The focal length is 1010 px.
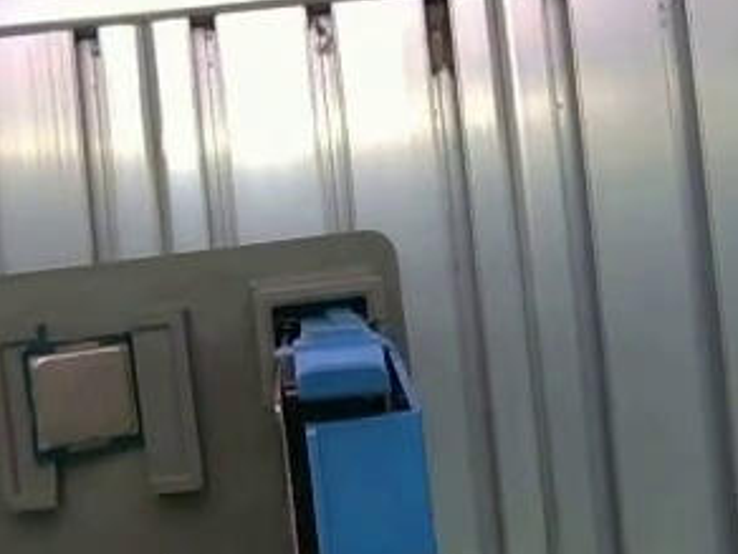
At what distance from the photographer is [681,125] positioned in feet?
1.153

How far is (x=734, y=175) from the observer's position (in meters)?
0.351

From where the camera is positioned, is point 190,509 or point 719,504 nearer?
point 190,509

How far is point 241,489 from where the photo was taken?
329 millimetres

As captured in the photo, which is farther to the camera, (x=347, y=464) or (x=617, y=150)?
(x=617, y=150)

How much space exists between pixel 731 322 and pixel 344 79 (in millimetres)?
155

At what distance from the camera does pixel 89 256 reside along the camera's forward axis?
332 mm

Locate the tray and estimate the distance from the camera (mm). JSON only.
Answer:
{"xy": [233, 289], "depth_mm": 328}

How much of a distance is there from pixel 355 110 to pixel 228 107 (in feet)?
0.141

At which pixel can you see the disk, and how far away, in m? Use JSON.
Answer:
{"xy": [362, 476], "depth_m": 0.181}

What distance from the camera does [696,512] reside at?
0.353m

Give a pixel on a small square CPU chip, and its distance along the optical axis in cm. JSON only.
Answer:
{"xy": [84, 395], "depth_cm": 31.6}

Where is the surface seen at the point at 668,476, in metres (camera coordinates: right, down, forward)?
(0.100, 0.067, 0.352)

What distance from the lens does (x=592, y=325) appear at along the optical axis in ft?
1.149

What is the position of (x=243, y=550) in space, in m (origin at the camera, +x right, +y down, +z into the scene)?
(-0.041, 0.089, 0.330)

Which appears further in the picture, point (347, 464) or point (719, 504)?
point (719, 504)

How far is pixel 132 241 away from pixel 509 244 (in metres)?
0.127

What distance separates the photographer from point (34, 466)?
318 mm

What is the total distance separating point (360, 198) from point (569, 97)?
0.080m

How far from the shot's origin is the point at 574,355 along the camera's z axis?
348 mm
